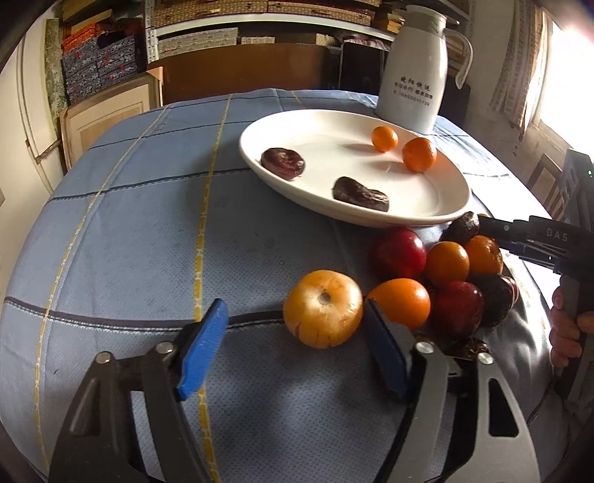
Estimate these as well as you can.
* **pixel (x=389, y=394) camera range (centimeters):** 10.2
* **depth of pixel (x=337, y=100) (centimeters):** 46.8
* **pixel (x=366, y=182)-pixel (x=462, y=346) closer to camera:** pixel (x=462, y=346)
* **pixel (x=247, y=412) depth (from camera) (centimeters):** 9.5
* **pixel (x=166, y=304) depth estimate (centimeters):** 13.2
* **viewer distance to pixel (x=320, y=190) (centimeters):** 20.8
